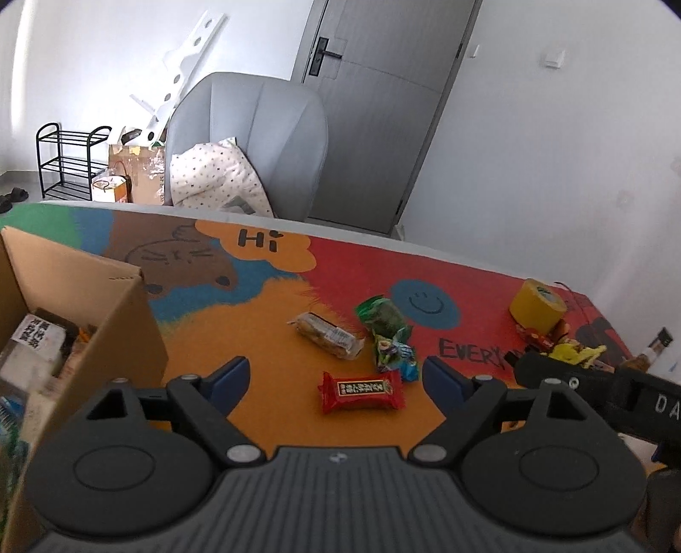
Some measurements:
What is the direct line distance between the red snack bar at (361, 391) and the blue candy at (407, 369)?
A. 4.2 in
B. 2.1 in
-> B
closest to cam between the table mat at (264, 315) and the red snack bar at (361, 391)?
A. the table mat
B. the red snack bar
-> B
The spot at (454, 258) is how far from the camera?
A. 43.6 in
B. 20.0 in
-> B
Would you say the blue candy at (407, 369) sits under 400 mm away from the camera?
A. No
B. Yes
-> B
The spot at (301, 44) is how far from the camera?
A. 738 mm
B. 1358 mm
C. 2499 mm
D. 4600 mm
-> B
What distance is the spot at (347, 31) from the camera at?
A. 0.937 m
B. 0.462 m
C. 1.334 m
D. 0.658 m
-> C
